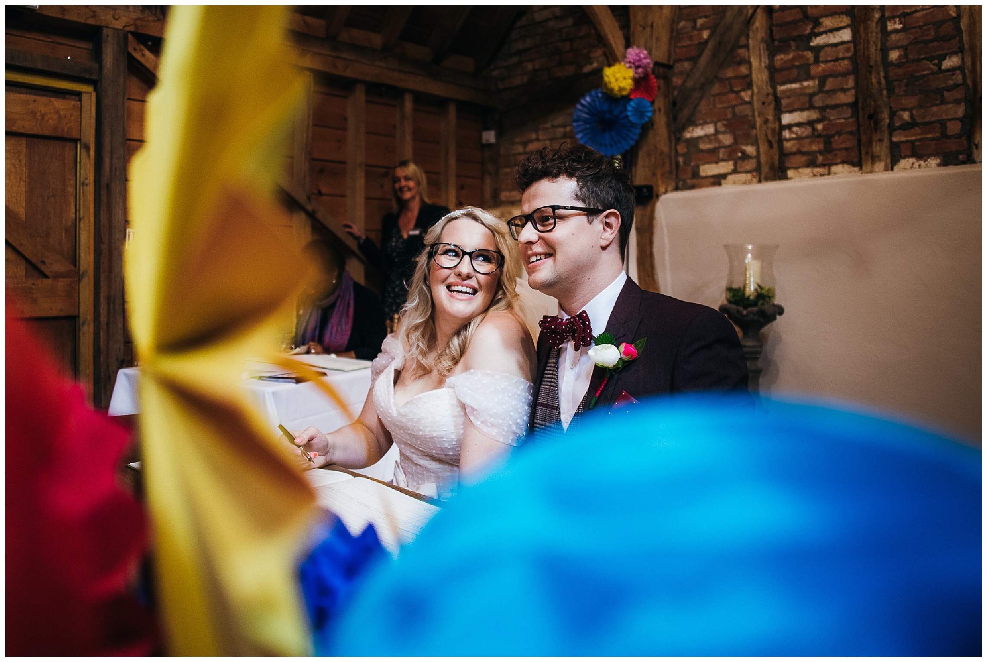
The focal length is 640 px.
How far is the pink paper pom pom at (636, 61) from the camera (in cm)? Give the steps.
Opposite edges: (628, 47), (647, 74)
Physical size ≈ 21.9 cm
Size in the image = √((647 - 628)² + (74 - 47)²) = 33 px
Distance from the camera = focal length × physical size / size in the image = 640 × 21.9 / 33 = 424.7 cm
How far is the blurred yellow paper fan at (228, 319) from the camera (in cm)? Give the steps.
Opposite edges: (211, 4), (228, 654)
Physical size ≈ 22.1 cm
Size in the image = √((228 - 211)² + (654 - 4)²) = 650 px
Distance from the camera = focal length × physical size / size in the image = 640 × 22.1 / 650 = 21.8 cm
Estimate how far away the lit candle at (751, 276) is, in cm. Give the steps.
Opposite edges: (753, 259), (751, 298)
Physical size ≈ 24.2 cm
Size in the image = √((753 - 751)² + (298 - 259)²) = 39 px
Distance from the camera = focal length × physical size / size in the image = 640 × 24.2 / 39 = 397.1 cm
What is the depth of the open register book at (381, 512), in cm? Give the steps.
Opposite edges: (305, 474), (419, 531)
Physical size ≈ 22.2 cm
Size in the image = √((419 - 305)² + (531 - 474)²) = 127 px
Distance from the camera = focal length × physical size / size in the image = 640 × 22.2 / 127 = 111.9 cm
